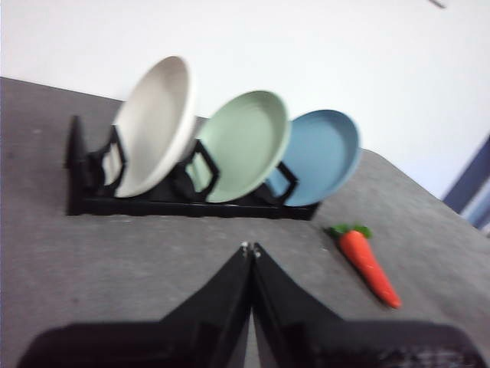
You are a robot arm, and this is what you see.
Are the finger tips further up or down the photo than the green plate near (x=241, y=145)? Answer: Down
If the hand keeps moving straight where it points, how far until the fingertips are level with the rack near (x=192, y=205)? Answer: 34.8cm
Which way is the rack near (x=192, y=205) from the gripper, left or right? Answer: Left
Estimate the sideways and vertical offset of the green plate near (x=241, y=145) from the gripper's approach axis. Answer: 1.5cm to the left / 6.5cm down
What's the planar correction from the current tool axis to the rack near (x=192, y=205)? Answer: 8.5cm to the left / 13.4cm down
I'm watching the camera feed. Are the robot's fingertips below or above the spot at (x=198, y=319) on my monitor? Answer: Above
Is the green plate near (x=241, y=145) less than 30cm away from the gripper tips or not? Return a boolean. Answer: False
